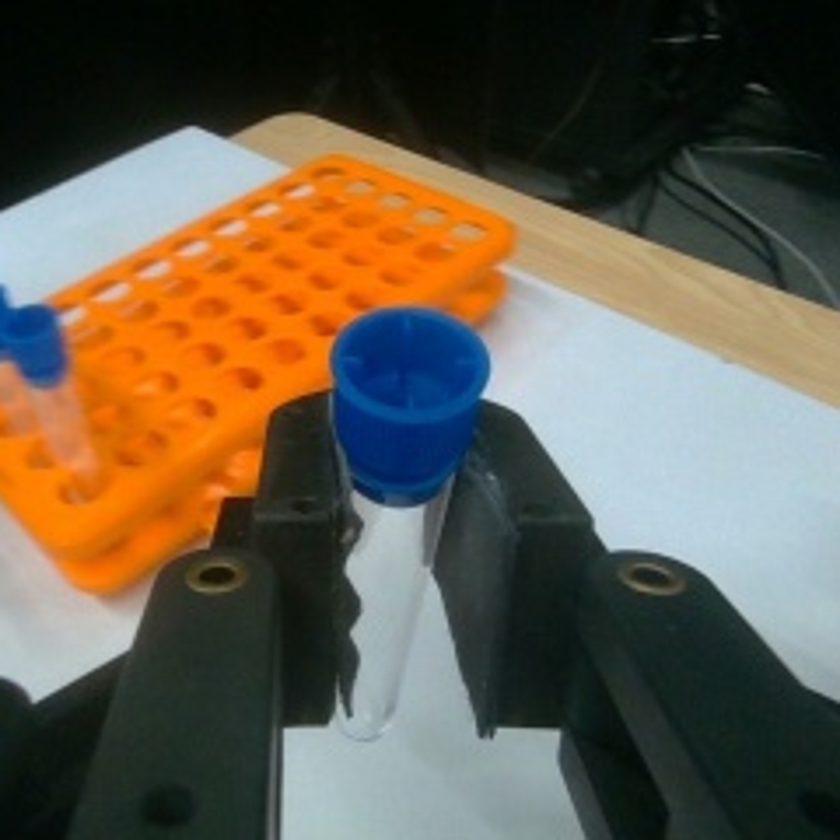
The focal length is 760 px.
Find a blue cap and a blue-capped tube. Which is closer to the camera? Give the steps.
Blue cap: at (411, 358), depth ~ 7.2 cm
Blue-capped tube: at (33, 337), depth ~ 19.8 cm
Compare the depths: 7.2 < 19.8
Closer: blue cap
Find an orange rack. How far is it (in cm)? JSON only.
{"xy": [204, 323], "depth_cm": 30.7}
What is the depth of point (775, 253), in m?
1.458
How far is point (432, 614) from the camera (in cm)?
26.0
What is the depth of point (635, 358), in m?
0.343
